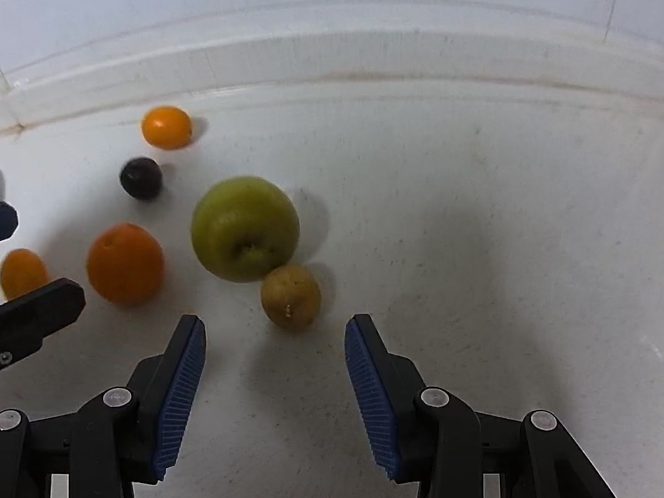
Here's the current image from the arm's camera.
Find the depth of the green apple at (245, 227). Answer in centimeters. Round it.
about 16 cm
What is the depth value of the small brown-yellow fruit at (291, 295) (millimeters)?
about 153 mm
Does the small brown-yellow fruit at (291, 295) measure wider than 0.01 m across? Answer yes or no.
yes
